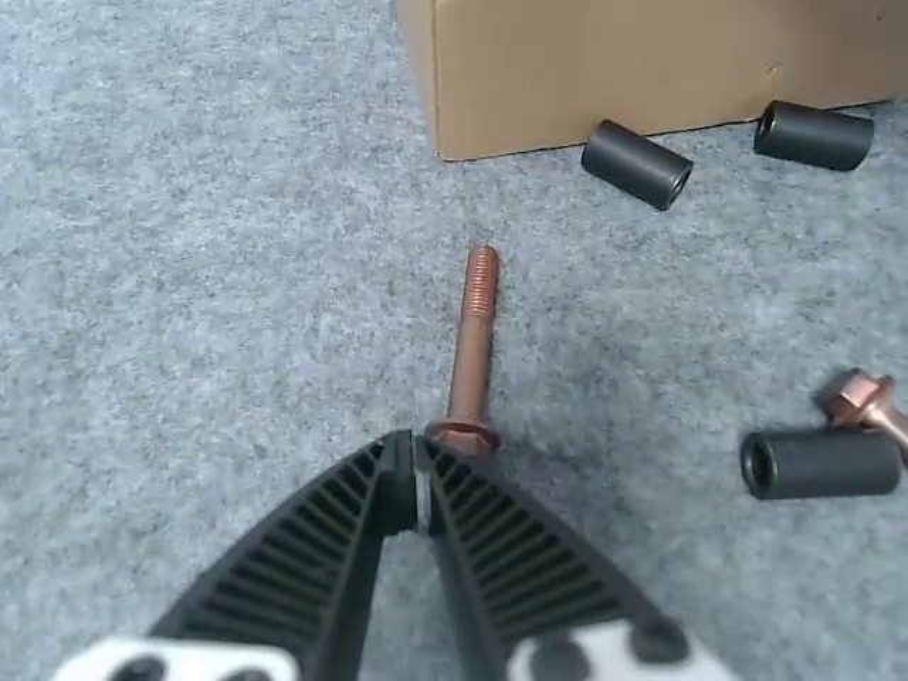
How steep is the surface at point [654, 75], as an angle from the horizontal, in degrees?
88°
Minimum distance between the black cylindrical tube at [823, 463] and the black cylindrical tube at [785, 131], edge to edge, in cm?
10.7 cm
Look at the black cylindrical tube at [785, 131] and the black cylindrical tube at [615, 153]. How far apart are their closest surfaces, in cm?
3.7 cm
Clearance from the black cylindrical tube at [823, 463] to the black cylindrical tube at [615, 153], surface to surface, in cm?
8.3 cm
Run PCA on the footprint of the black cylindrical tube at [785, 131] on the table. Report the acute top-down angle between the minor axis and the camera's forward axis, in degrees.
17°
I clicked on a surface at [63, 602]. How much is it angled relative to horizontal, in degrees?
0°
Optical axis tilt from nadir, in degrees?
28°
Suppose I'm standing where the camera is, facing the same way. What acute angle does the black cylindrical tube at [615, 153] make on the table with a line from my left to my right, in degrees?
37°
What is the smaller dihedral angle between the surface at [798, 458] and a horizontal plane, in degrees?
3°
